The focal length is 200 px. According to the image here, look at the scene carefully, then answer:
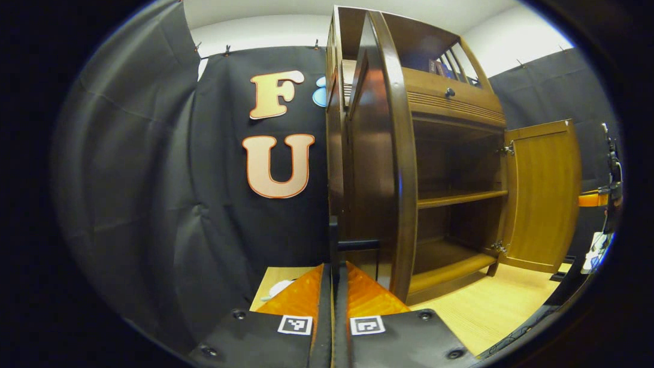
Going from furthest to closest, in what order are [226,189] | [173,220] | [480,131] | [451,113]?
1. [226,189]
2. [173,220]
3. [480,131]
4. [451,113]

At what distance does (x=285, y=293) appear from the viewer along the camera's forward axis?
8.9 cm

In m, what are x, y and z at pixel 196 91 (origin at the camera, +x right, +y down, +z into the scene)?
(-0.695, -0.535, 0.716)

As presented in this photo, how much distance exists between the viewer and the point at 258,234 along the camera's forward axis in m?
0.848

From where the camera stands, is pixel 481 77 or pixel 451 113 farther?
pixel 481 77

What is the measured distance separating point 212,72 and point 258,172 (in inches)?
29.40

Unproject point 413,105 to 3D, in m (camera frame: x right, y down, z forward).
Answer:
(0.196, -0.202, 0.369)

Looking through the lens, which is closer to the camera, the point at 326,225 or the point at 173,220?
the point at 173,220

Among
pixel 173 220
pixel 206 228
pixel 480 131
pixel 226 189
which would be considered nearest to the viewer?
pixel 480 131

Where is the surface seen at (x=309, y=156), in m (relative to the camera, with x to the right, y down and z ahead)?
(-0.076, -0.134, 0.805)

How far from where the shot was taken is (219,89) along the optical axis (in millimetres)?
783

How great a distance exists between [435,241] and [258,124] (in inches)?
40.00

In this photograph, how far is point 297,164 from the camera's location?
80.3cm

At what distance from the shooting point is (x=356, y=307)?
0.075 m

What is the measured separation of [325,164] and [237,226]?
547mm

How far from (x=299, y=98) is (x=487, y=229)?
1.012m

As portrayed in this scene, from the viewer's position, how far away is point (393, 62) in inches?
4.16

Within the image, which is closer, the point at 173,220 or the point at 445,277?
the point at 445,277

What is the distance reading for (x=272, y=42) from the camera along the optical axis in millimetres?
850

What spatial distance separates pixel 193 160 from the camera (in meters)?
0.709

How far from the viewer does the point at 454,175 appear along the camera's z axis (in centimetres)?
72.0

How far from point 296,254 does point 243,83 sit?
1.007m

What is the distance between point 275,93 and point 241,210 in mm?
650
